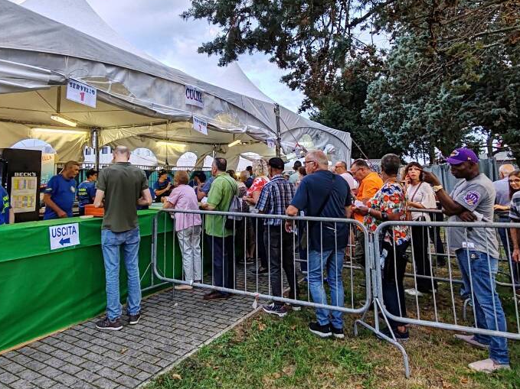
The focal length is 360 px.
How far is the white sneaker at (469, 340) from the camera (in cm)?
397.7
